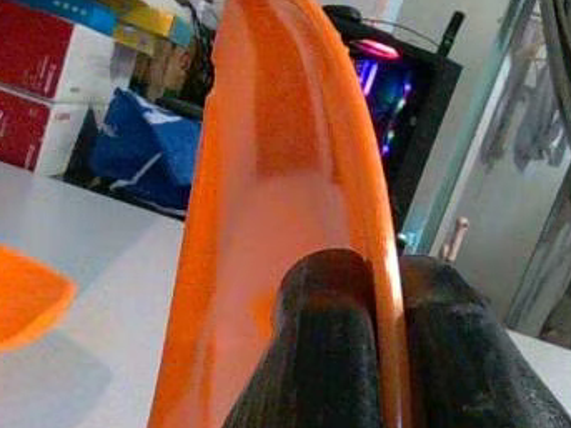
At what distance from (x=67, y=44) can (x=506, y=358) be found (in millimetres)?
906

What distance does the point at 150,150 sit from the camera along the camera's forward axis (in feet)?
3.240

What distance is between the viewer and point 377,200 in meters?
0.087

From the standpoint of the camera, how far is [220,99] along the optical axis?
0.205m

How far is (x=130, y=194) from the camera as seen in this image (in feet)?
3.266

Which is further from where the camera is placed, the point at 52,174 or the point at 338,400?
the point at 52,174

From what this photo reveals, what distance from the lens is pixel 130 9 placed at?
103.8 centimetres

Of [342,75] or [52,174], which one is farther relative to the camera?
[52,174]

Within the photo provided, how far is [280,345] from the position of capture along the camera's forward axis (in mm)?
71

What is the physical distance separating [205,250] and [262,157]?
4.9cm

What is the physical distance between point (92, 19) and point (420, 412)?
3.182 feet

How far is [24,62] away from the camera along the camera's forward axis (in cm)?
89.0

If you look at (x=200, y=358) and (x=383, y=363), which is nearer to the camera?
(x=383, y=363)

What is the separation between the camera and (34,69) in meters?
0.891

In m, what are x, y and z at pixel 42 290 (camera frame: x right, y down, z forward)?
(-0.136, 0.043, 0.381)

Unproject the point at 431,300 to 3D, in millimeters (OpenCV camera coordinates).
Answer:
(17, 10, 76)

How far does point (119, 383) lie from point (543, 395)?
361mm

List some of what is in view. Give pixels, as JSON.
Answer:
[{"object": "plate", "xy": [272, 247]}]
